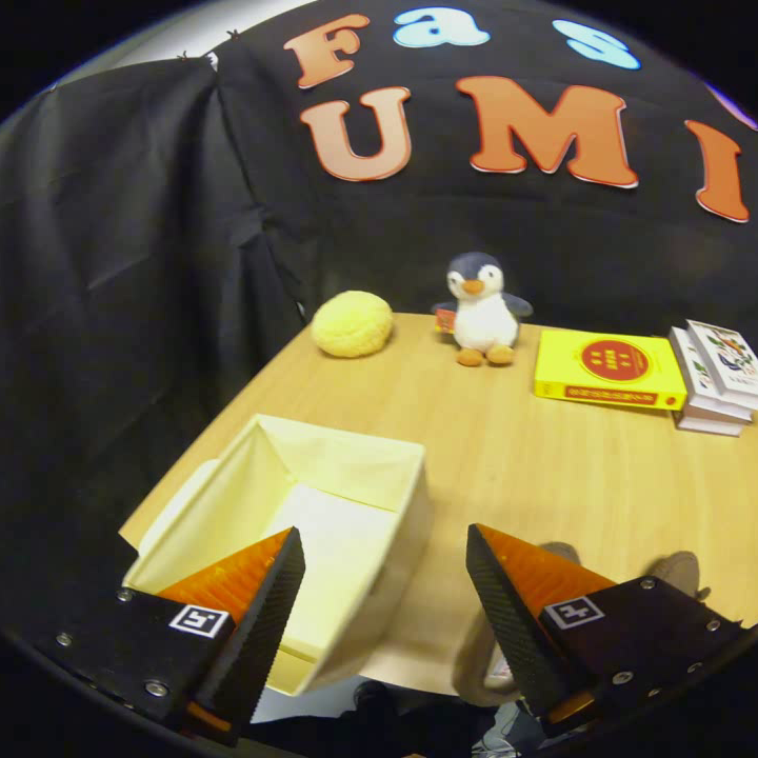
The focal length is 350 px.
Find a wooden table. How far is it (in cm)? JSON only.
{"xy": [599, 474], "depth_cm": 38.4}
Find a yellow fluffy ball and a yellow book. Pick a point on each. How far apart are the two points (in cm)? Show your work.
Yellow fluffy ball: pixel (352, 323), depth ≈ 64.1 cm
Yellow book: pixel (610, 368), depth ≈ 47.3 cm
Offset across the image ≈ 44.0 cm
Depth offset = 64.1 - 47.3 = 16.8 cm
Total distance = √(offset across the image² + depth offset²) = √(44.0² + 16.8²) = 47.1 cm
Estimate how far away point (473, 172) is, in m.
0.597
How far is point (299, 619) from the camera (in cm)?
29.4
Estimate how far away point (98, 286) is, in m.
0.601
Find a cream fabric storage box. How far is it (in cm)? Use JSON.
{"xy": [367, 463], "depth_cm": 31.8}
